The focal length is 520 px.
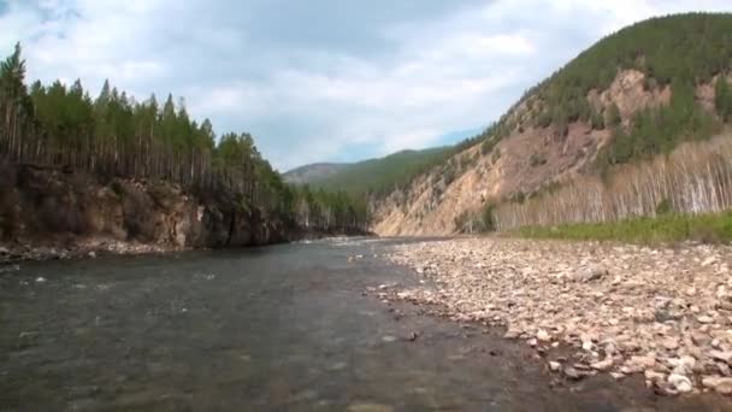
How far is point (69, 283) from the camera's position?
2714cm

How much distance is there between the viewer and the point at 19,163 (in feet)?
176

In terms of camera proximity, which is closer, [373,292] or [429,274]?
[373,292]

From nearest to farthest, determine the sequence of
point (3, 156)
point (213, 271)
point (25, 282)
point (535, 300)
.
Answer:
point (535, 300)
point (25, 282)
point (213, 271)
point (3, 156)

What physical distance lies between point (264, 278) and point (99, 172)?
1726 inches

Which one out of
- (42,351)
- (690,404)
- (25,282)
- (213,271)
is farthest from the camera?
(213,271)

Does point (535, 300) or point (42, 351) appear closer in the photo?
point (42, 351)

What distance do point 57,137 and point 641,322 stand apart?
233 feet

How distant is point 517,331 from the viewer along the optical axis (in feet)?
45.2

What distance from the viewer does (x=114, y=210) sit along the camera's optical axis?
200 feet

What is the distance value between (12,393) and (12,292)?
16447 millimetres

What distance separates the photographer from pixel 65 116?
210 ft

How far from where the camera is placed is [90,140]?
228 ft

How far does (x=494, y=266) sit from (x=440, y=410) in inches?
876

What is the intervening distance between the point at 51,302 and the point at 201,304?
603 centimetres

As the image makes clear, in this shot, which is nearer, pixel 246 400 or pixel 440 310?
pixel 246 400

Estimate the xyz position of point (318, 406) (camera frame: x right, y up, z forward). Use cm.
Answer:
(-86, -362, 934)

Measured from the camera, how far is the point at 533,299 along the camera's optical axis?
58.7 ft

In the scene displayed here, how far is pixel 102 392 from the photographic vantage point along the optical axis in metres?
10.2

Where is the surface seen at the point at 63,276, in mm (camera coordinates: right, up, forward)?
(-18007, -4188, 30703)

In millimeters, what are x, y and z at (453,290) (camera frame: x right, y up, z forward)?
(3664, -3563, 21672)

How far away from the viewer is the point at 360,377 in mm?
10969

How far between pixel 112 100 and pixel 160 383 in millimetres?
75399
